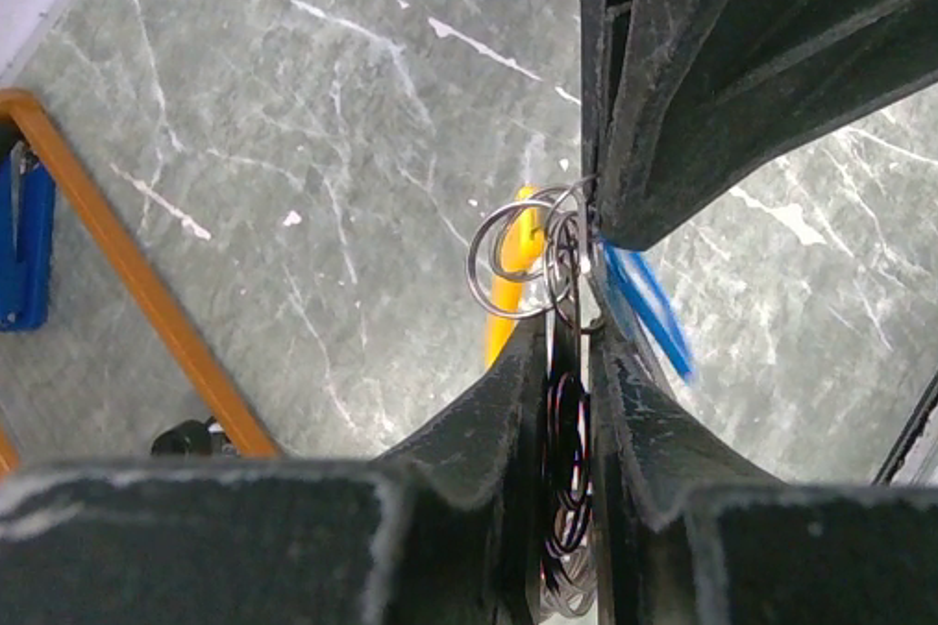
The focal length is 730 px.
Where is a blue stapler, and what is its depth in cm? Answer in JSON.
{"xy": [23, 187], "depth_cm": 53.4}
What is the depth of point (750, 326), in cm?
48.3
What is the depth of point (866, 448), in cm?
46.3
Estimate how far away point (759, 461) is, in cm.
46.9
